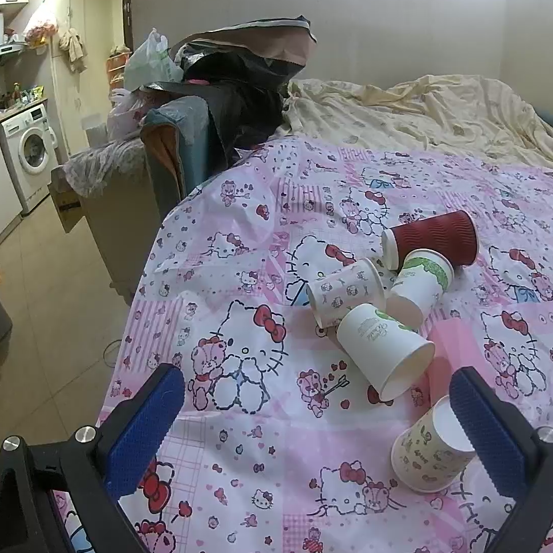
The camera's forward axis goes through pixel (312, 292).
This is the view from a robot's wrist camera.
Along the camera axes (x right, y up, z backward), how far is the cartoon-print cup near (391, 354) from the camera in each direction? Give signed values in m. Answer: (0.064, -0.065, -0.256)
